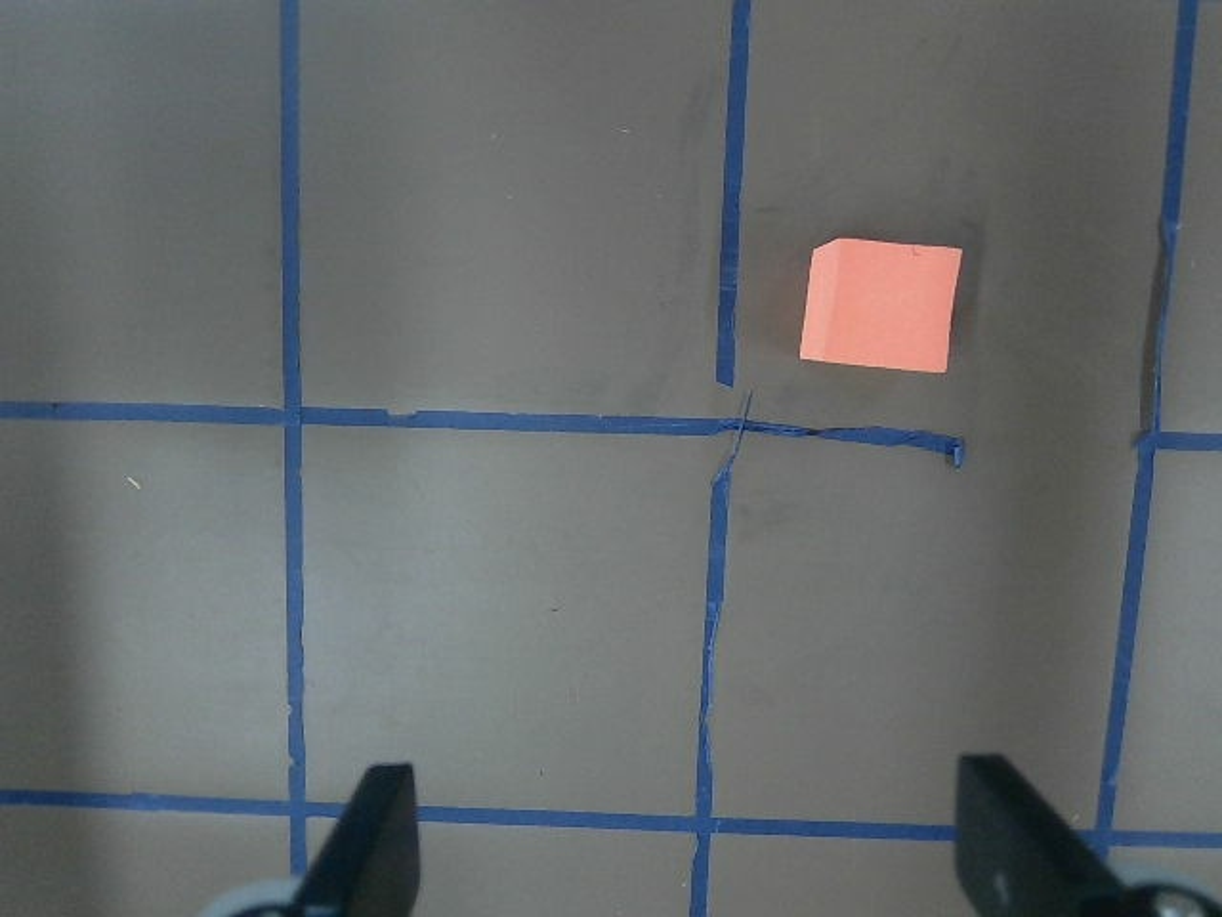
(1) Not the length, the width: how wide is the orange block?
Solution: 7.4 centimeters
